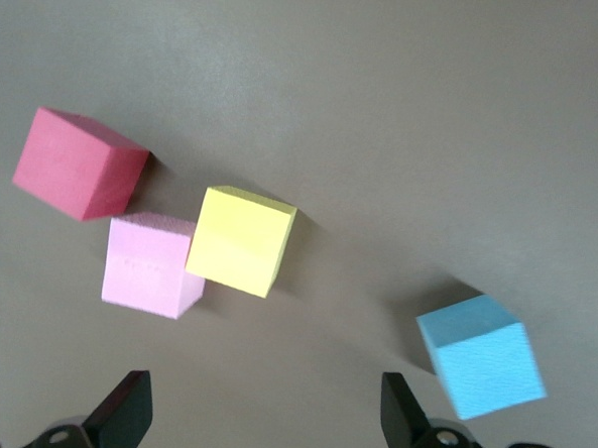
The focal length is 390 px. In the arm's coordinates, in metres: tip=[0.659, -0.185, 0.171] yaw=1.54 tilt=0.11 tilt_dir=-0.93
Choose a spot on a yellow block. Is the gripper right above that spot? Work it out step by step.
Yellow block: pixel (242, 242)
Where the gripper would land: (295, 287)
Gap right in the picture ≈ -0.032 m
Gap up in the picture ≈ 0.049 m
Picture right, in the arm's axes = (cos(yaw), sin(yaw)) = (cos(1.54), sin(1.54)) = (0.031, 1.000)
Picture up, in the arm's axes = (-sin(yaw), cos(yaw)) = (-1.000, 0.031)
Move = gap right × picture right + gap up × picture up = -0.032 × (0.031, 1.000) + 0.049 × (-1.000, 0.031) = (-0.050, -0.030) m
Target = tip + move = (0.659, -0.185) + (-0.050, -0.030) = (0.609, -0.215) m
Distance to move = √((-0.050)² + (-0.030)²) = 0.058 m
Lined up (within 0.02 m)? 0.058 ≥ 0.02, so no
